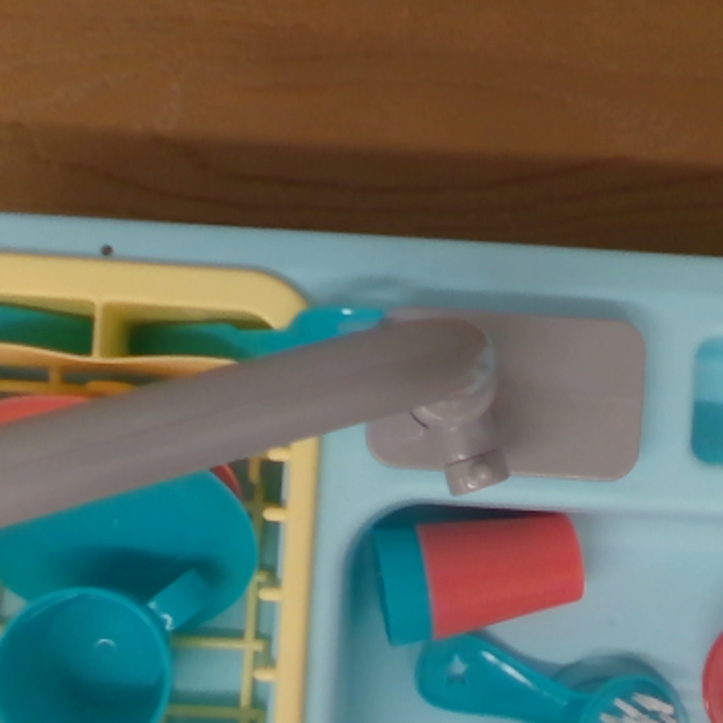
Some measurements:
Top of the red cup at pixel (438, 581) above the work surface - 86 mm.
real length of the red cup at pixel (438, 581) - 70 mm.
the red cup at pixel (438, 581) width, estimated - 36 mm.
